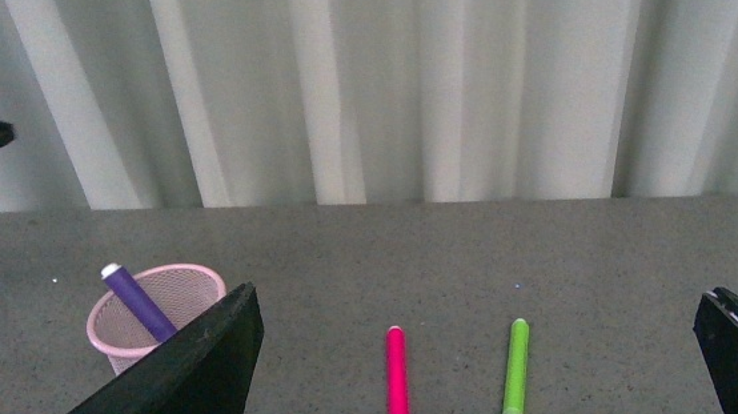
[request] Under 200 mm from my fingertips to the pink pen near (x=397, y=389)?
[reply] no
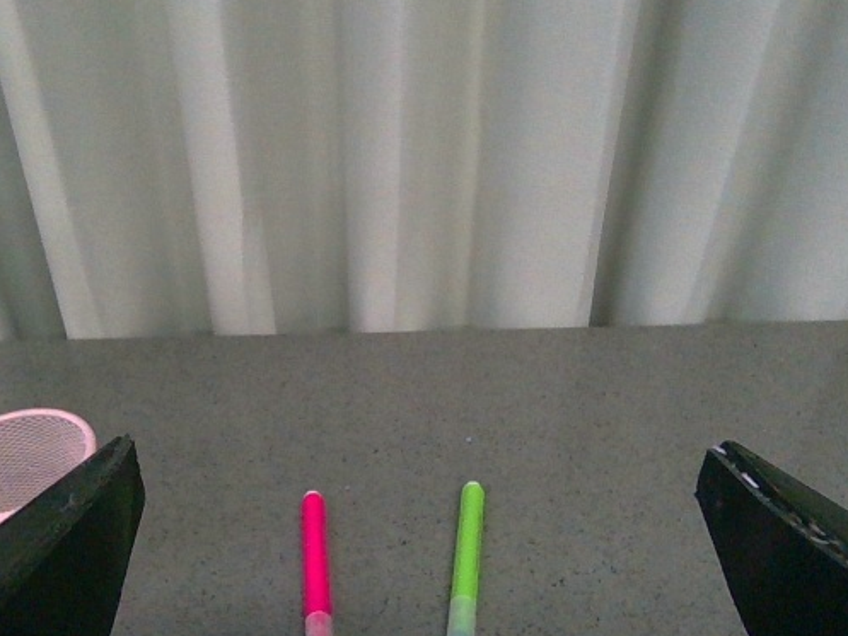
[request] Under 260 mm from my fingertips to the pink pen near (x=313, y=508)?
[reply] no
